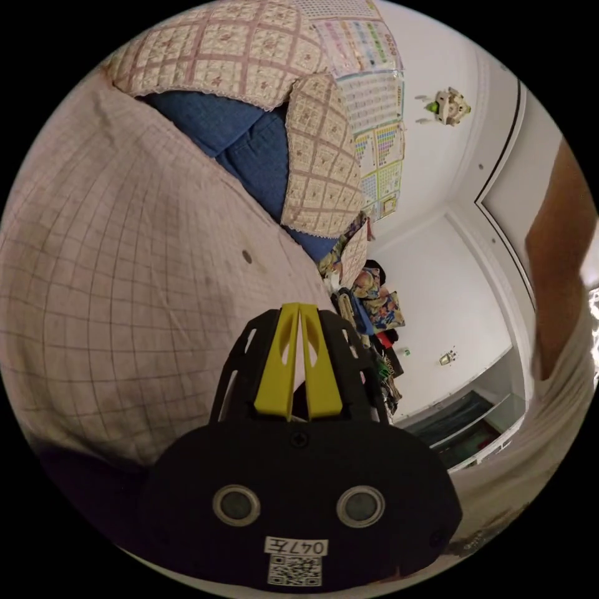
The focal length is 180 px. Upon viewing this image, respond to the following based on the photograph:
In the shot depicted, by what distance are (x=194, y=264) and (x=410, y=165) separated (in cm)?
229.7

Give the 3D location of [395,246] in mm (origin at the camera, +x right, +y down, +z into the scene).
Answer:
(1557, -977, 2585)

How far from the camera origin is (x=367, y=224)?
1.519 metres

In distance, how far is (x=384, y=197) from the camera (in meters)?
1.749

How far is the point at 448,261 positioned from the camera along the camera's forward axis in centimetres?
221.5

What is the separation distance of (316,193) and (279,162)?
28.5 cm

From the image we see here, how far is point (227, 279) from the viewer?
0.251 metres

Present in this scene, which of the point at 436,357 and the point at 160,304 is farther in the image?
the point at 436,357

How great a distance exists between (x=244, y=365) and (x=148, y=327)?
11.0cm

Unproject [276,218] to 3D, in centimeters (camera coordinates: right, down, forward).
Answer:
(-13.0, -44.0, 82.2)

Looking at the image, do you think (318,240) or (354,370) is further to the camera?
(318,240)

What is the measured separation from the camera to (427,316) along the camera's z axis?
228.1 centimetres

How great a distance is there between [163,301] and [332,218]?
44.17 inches

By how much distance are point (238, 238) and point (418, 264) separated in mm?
2923

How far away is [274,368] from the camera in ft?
0.252

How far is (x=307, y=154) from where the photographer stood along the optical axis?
59.0 cm

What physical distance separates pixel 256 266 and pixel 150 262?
242 mm

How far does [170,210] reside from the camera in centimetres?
18.2

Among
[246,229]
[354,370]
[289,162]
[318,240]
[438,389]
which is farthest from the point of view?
[438,389]

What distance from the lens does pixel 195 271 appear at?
19.5 centimetres

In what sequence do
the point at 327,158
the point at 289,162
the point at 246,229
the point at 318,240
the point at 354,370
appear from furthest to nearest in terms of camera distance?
the point at 318,240 > the point at 327,158 > the point at 289,162 > the point at 246,229 > the point at 354,370

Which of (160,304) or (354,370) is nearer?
(354,370)

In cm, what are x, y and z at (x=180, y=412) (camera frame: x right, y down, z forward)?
(-10.2, 8.9, 10.8)
